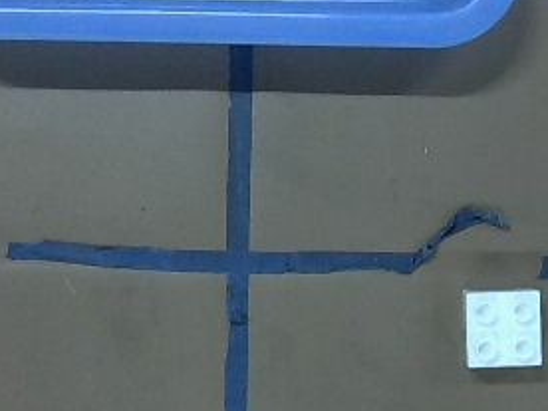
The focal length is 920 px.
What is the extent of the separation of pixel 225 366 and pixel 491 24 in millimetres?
185

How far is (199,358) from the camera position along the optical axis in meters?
0.412

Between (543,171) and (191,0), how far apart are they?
0.170 meters

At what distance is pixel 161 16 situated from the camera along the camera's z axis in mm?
385

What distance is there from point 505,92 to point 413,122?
42 millimetres

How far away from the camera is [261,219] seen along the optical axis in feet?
1.347

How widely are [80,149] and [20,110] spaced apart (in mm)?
31

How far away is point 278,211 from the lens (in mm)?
410

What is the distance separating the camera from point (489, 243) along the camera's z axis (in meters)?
0.397

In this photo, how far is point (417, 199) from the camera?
1.320 feet

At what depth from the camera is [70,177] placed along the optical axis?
1.385 feet

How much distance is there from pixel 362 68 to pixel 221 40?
0.211ft

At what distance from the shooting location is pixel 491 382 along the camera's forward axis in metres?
0.395

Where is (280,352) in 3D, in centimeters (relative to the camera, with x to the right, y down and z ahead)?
(0.3, 6.5, 40.7)

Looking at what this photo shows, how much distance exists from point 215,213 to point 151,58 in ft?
0.239

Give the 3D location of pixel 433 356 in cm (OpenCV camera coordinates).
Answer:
(7.0, 6.6, 39.9)

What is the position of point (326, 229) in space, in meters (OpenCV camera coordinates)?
(0.023, 0.010, 0.407)

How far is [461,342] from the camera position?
39.7cm
